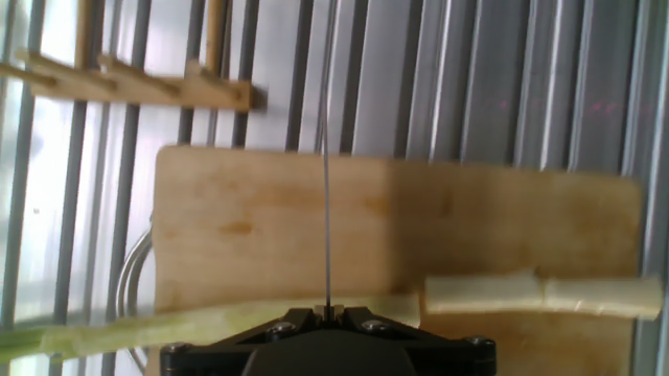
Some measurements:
[request] How far away from the viewer does point (86,287) sit? In mm, please. Digits only.
[reply] 348
[request] Would point (645,283) be more than 190 mm from the camera in this shot? (Y/N)
[reply] Y
[request] Camera-to-point (406,150) range? In mm, please. Digits only.
[reply] 342
[request] Where along the depth axis is point (487,333), counting from the camera? In mm, please. Digits only.
[reply] 329
